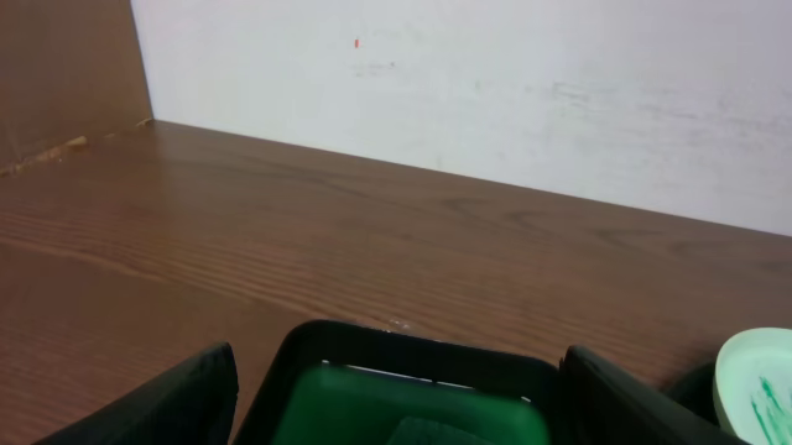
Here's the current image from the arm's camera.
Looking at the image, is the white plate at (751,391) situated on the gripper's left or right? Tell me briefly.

Hmm, right.

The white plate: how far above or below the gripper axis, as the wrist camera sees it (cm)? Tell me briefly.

Go 16.2 cm down.

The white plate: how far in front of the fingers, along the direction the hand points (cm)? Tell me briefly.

Around 13.4 cm to go.

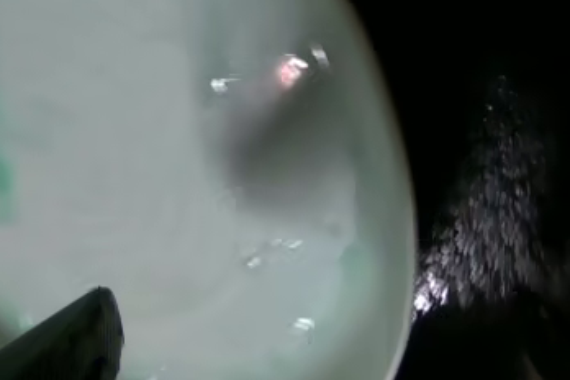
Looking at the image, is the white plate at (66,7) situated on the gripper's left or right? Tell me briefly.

Hmm, left.

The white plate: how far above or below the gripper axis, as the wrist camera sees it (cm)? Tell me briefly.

Go 4.9 cm up.

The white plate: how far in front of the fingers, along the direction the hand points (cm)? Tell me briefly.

Around 4.7 cm to go.

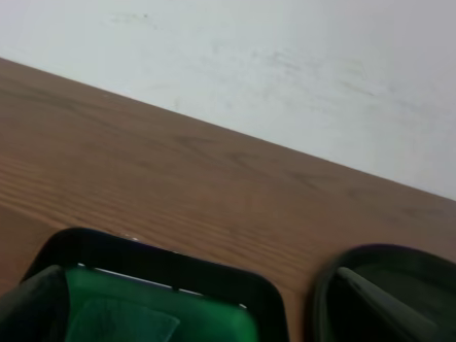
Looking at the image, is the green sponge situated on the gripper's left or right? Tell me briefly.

Hmm, left.

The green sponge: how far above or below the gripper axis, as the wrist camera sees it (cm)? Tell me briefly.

Go 12.4 cm down.

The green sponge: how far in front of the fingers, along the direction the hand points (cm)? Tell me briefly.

Around 8.4 cm to go.

